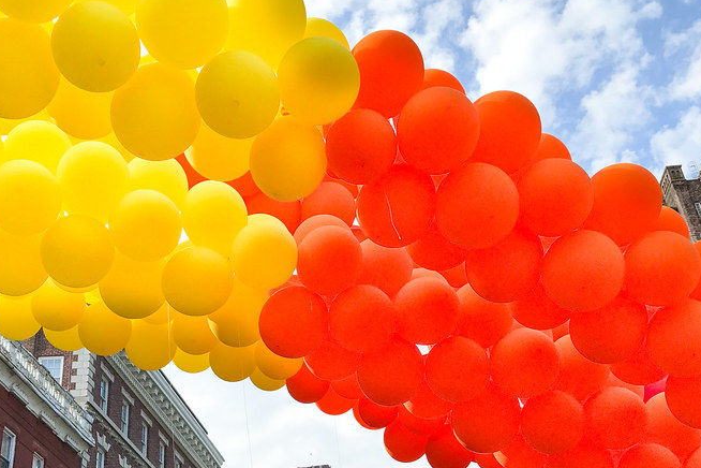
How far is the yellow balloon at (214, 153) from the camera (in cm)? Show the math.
Edge pixels: (187, 150), (248, 170)
Actual size ≈ 29.9 cm
Apparent size = √((248 - 187)² + (170 - 150)²) = 64 px
Focal length ≈ 780 px
Depth = focal length · actual size / apparent size = 780 · 29.9 / 64 = 364.4 cm
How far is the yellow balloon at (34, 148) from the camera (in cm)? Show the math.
Edge pixels: (6, 135), (65, 152)
Actual size ≈ 29.1 cm
Apparent size = √((65 - 6)² + (152 - 135)²) = 61 px
Depth = focal length · actual size / apparent size = 780 · 29.1 / 61 = 372.1 cm
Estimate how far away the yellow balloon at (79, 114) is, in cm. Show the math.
Edge pixels: (46, 109), (110, 109)
Actual size ≈ 28.5 cm
Apparent size = 110 - 46 = 64 px
Depth = focal length · actual size / apparent size = 780 · 28.5 / 64 = 347.3 cm
